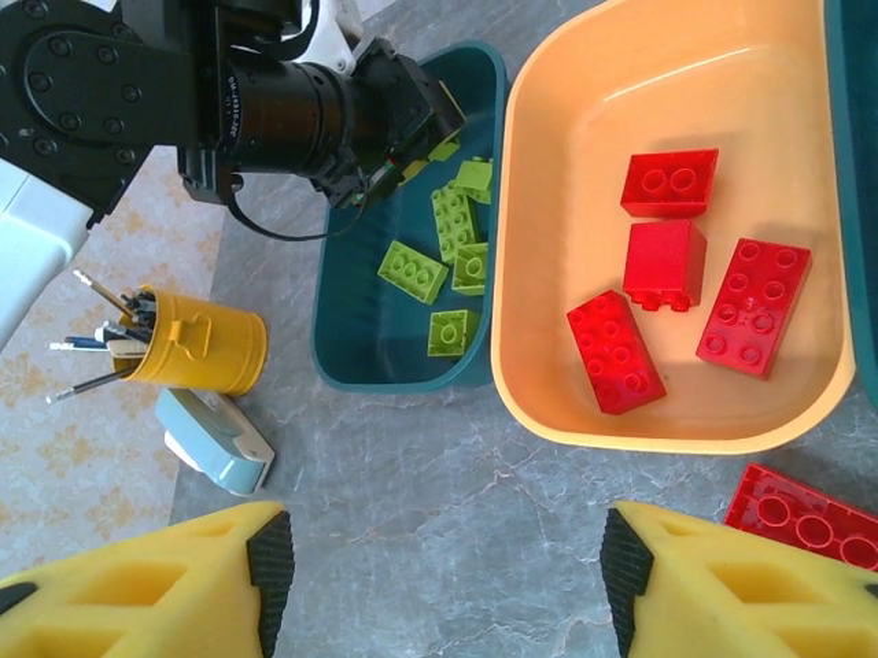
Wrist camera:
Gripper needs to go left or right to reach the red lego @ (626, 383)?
right
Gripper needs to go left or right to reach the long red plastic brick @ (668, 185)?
right
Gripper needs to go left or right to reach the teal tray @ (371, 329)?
left
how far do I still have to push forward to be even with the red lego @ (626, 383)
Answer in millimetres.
175
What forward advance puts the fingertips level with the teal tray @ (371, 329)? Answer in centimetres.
32.7
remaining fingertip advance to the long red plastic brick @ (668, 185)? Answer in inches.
9.0
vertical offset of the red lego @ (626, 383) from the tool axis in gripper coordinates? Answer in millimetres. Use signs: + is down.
81
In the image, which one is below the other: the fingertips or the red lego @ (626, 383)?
the fingertips
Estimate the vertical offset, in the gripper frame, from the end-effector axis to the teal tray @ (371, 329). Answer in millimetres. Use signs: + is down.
125
